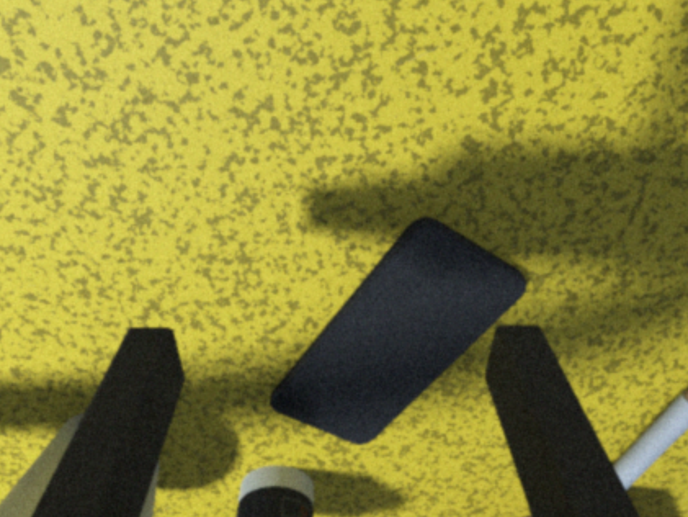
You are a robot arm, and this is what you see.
How far forward must the end effector still travel before its fingertips draw level with the spot at (268, 287) (inches)? Number only.
Answer: 3.6
how far is the phone off the gripper centerline, left or right (inches)? Number only. Count right as positive.
Answer: 1.3
camera to the phone distance pls
(in inches) Number only.
Answer: 10.3
Can you see if the marker is left of the fingertips?
Answer: nope
lateral delta fingertips to the spot at (268, 287)
(in inches) Number only. Use signs: + is right.
Answer: -1.4
Advance the TCP 7 inches along its approach direction: would it remain short of the marker?
Answer: nope
How far is it, along the gripper's heading, from the fingertips to the spot at (579, 233) (inches)? Number only.
Answer: 3.8
